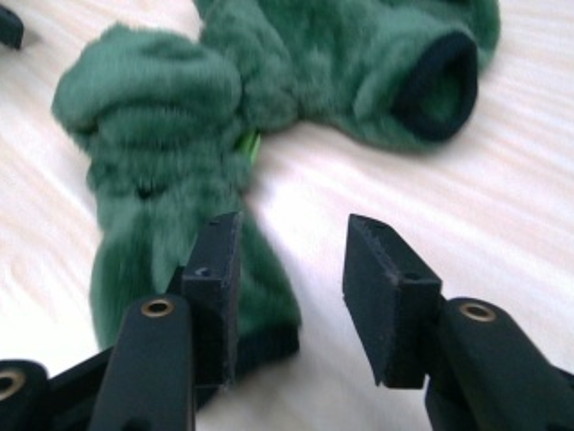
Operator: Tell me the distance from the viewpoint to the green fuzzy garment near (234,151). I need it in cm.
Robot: 17.6 cm
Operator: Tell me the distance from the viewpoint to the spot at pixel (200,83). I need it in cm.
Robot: 15.6 cm
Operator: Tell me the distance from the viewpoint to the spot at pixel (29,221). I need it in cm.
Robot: 17.6 cm
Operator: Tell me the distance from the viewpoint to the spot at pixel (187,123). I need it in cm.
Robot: 15.9 cm
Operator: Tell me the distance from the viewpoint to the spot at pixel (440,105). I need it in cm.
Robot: 18.0 cm
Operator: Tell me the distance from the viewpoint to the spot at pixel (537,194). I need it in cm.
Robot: 17.4 cm
